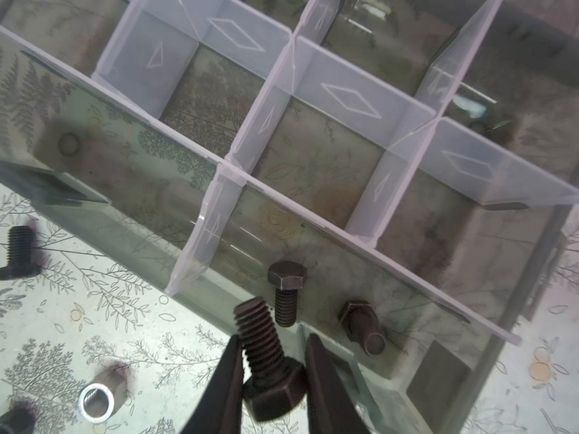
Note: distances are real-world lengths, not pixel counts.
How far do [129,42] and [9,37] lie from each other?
5.5 cm

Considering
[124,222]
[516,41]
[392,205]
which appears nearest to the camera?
[392,205]

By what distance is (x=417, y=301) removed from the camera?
16.6 centimetres

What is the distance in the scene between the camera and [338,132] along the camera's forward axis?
167 millimetres

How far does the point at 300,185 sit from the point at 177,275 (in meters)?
0.094

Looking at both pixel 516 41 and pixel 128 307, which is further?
pixel 128 307

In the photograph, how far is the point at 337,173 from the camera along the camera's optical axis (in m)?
0.166

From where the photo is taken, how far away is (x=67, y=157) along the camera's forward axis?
0.162 metres

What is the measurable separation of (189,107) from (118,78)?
0.050 metres

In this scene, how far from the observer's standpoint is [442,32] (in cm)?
17.0

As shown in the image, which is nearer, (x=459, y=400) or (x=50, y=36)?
(x=459, y=400)

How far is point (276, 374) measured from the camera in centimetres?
7.4

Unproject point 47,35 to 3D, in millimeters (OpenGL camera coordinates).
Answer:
(-175, 123, -164)

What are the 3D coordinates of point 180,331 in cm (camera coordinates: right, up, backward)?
(-7.4, -7.2, -16.3)

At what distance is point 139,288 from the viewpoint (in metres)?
0.163

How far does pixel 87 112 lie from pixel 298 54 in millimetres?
154

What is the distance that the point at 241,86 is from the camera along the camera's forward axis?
165mm
